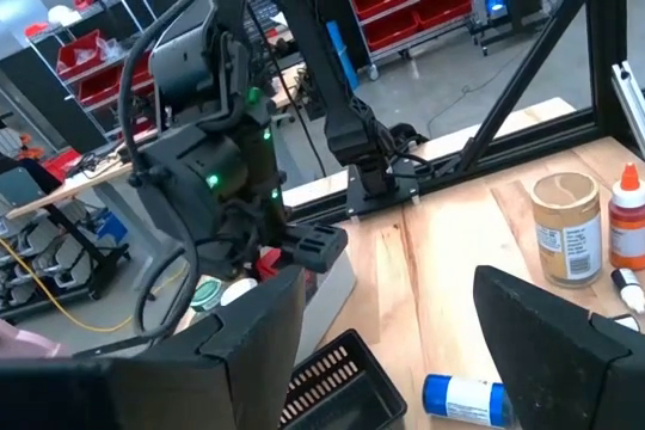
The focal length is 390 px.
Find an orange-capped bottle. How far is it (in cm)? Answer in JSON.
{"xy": [631, 207], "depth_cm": 35.3}
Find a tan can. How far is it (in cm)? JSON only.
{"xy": [566, 191], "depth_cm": 36.8}
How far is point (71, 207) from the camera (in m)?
2.792
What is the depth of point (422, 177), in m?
0.648
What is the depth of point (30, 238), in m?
2.395
